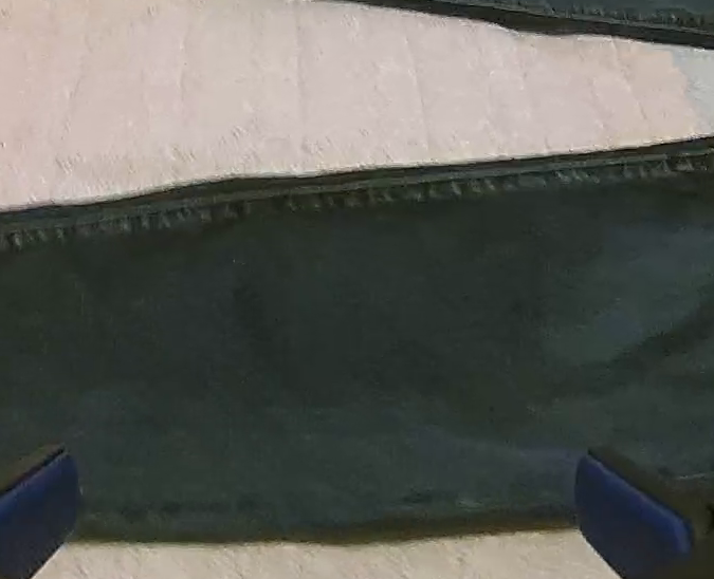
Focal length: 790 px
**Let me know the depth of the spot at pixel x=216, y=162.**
0.448 m.

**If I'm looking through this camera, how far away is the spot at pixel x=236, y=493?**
0.353 m.

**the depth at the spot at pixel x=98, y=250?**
0.407 m.

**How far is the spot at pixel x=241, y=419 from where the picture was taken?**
0.373 m.

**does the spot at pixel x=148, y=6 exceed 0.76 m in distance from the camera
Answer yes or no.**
No.

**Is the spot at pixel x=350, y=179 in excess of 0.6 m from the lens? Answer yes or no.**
No.

